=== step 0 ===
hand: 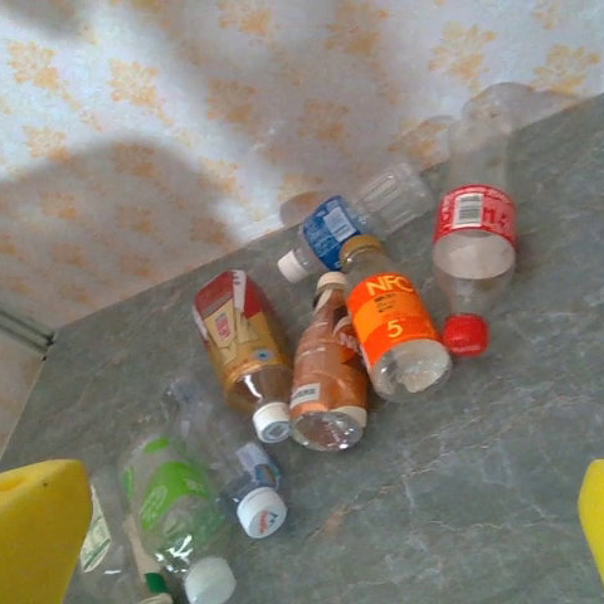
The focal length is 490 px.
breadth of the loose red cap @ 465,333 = 3.0 cm
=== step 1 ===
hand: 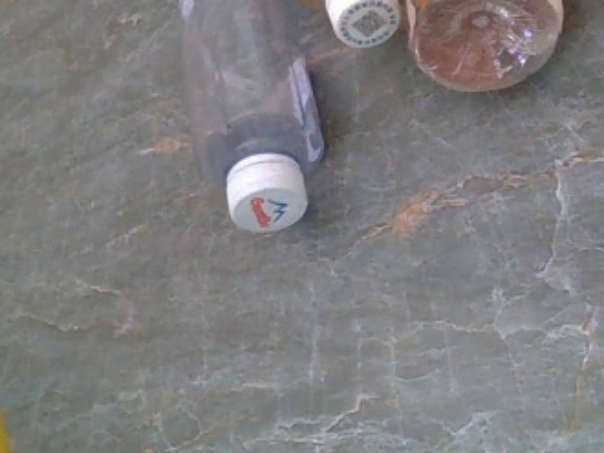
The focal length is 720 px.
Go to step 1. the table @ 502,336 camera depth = 24.6 cm
